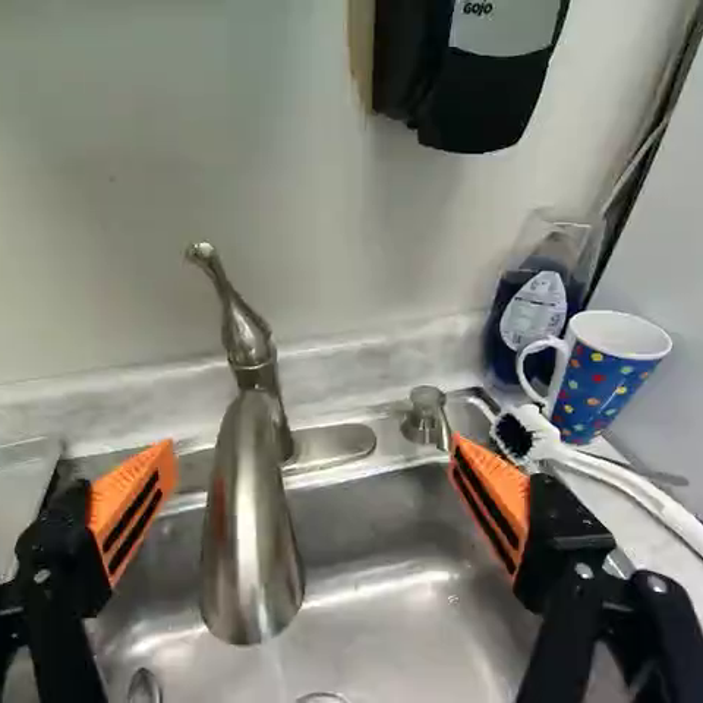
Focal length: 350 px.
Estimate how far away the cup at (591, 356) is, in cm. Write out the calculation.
True size ≈ 9.9 cm
Edge pixels: (568, 326), (627, 402)
Size in pixels = sqrt((627 - 568)^2 + (402 - 326)^2) = 96 px
Distance = focal length * true size / size in pixels = 350 * 9.9 / 96 = 36.1 cm
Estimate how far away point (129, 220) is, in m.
0.34
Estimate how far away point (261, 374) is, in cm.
32.8
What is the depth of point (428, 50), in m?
0.23
